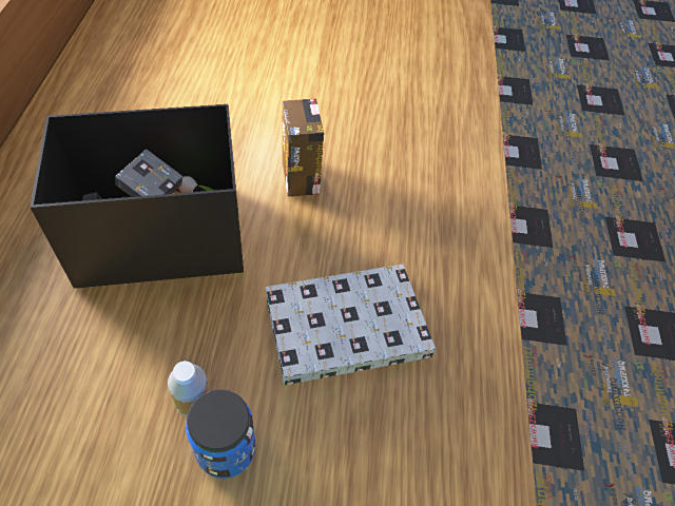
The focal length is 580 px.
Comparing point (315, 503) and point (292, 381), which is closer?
point (315, 503)

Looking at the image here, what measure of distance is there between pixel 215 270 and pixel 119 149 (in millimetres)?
275

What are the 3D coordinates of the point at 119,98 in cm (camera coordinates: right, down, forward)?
(-49.6, -35.2, 129.6)

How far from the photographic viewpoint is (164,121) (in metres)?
0.982

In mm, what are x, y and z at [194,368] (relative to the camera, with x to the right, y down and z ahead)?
(-207, 167, 829)

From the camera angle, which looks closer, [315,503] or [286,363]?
[315,503]

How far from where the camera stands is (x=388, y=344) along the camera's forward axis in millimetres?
950

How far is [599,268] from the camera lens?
200.7 centimetres

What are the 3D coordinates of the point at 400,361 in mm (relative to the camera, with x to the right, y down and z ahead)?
(102, 176, 958)

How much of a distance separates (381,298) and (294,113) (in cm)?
37.2

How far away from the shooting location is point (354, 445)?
87.9cm

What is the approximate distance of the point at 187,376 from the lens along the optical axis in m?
0.801

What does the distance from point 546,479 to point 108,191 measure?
4.323 ft

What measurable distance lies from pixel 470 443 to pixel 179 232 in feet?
1.833

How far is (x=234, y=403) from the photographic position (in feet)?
2.528

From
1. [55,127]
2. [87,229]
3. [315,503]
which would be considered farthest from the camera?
[55,127]

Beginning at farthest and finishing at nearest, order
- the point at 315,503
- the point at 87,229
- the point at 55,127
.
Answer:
1. the point at 55,127
2. the point at 87,229
3. the point at 315,503

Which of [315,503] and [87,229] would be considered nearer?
[315,503]

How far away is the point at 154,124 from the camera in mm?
984

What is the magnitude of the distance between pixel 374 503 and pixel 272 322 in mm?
327

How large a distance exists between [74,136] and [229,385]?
19.70 inches

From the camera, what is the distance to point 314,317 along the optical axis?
96.7cm

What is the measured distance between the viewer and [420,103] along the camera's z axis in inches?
53.40
